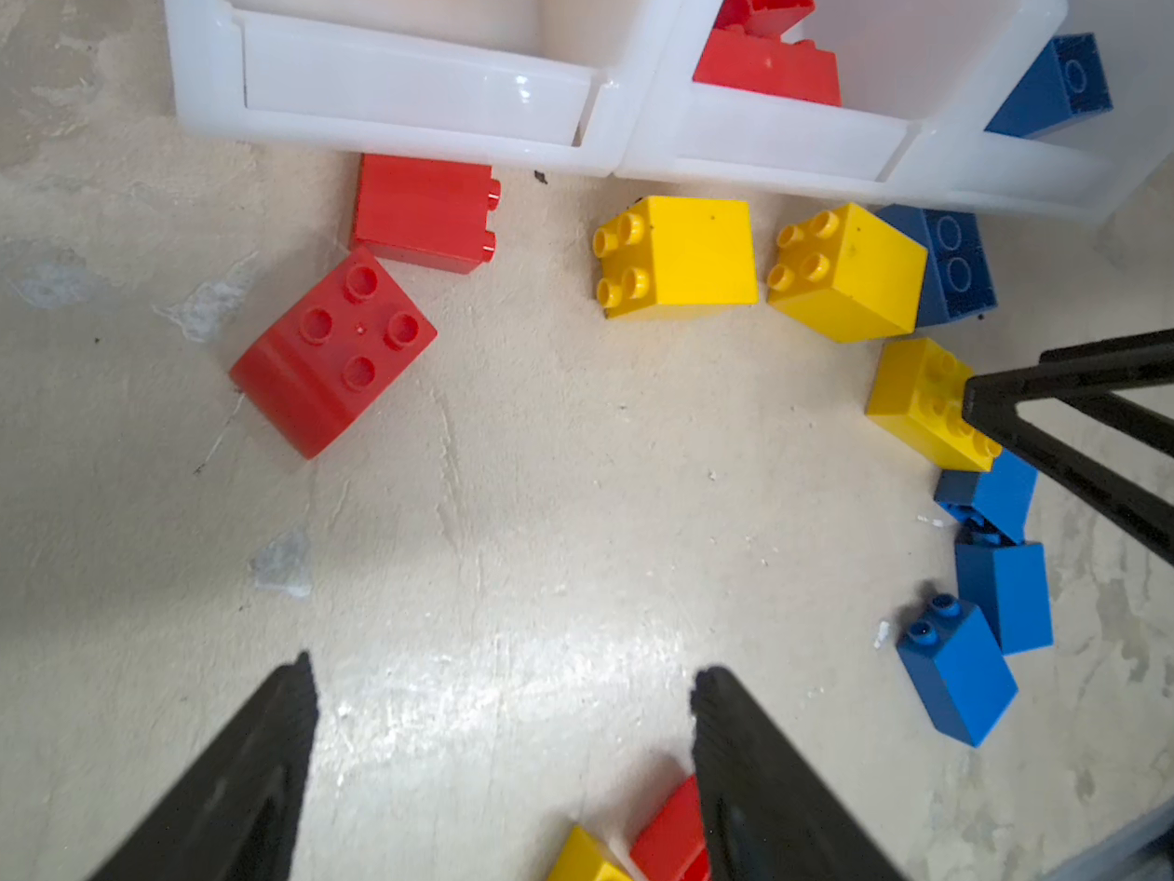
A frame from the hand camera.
[request] From the camera's viewpoint, would 'go left of the yellow brick @ [844, 282]' be a good hint for finding the red lego @ [342, 345]?
[reply] yes
[request] If fog creeps into the image from the bottom edge, which of the blue lego @ [950, 651] or the yellow brick @ [844, 282] is swallowed first?
[reply] the blue lego
[request] To slide the red lego @ [342, 345] away from the yellow brick @ [844, 282], which way do I push it, right or left, from the camera's view?
[reply] left
[request] To move the blue lego @ [950, 651] off the picture by the shortest route, should it be slid right or left?
[reply] right
[request] One statement says the blue lego @ [950, 651] is right of the image centre; another says it is left. Which should be accepted, the first or the second?
[reply] the first
